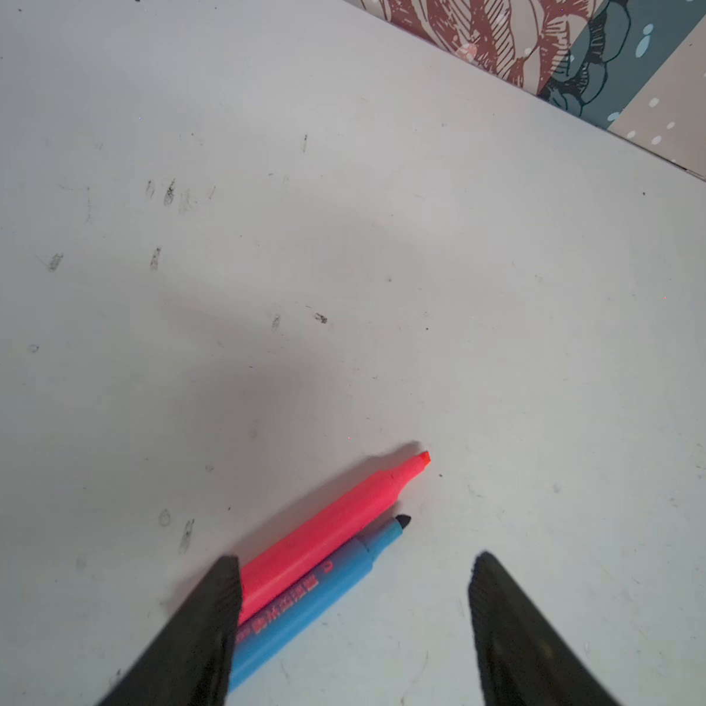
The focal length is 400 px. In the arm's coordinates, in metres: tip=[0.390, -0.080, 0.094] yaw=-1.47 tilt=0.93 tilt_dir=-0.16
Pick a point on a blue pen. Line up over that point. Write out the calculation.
Blue pen: pixel (306, 599)
Where the gripper would land: (289, 558)
Offset right in the picture ~ 0.008 m
Offset up in the picture ~ -0.013 m
Picture right, in the arm's axes = (cos(yaw), sin(yaw)) = (cos(-1.47), sin(-1.47)) = (0.101, -0.995)
Picture up, in the arm's axes = (-sin(yaw), cos(yaw)) = (0.995, 0.101)
Move = offset right * picture right + offset up * picture up = 0.008 * (0.101, -0.995) + (-0.013) * (0.995, 0.101) = (-0.012, -0.009) m
Goal = tip + move = (0.390, -0.080) + (-0.012, -0.009) = (0.378, -0.089) m
Length of the move = sqrt((-0.012)**2 + (-0.009)**2) = 0.015 m
Lined up to begin with (within 0.02 m)? 0.015 < 0.02, so yes
